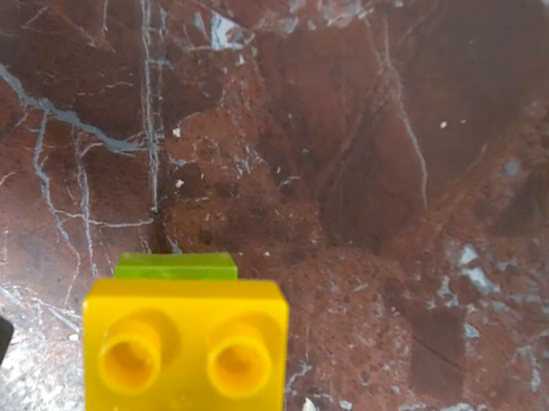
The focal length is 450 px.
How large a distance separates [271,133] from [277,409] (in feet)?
0.306

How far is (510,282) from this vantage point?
0.574ft

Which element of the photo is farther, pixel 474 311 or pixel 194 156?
pixel 474 311

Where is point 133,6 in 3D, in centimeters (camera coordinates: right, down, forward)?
(-4.6, -5.9, 13.9)

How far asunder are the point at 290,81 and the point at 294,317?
7.5 cm

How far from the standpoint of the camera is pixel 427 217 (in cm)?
16.6

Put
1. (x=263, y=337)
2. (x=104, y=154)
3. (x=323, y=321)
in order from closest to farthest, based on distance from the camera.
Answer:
(x=263, y=337) < (x=104, y=154) < (x=323, y=321)

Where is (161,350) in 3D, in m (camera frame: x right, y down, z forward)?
(-0.019, 0.022, 0.071)

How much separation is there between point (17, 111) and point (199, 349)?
10.6 centimetres

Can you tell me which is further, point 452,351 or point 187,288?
point 452,351

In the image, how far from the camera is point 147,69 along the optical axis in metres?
0.141

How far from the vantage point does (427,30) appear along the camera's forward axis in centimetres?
16.1

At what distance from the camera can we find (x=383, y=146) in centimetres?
16.1

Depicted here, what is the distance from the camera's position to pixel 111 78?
139 mm

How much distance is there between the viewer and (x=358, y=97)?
0.158 metres

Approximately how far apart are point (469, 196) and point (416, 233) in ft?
0.068

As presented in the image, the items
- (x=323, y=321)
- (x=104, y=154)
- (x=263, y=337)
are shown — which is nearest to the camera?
(x=263, y=337)

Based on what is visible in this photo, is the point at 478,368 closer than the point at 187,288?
No

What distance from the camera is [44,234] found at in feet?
0.452

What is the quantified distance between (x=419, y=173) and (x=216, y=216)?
0.228 ft

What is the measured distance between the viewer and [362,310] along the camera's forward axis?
0.540 feet

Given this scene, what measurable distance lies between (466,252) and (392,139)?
0.045 metres

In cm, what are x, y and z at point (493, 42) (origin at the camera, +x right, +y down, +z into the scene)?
(6.8, -4.9, 16.6)
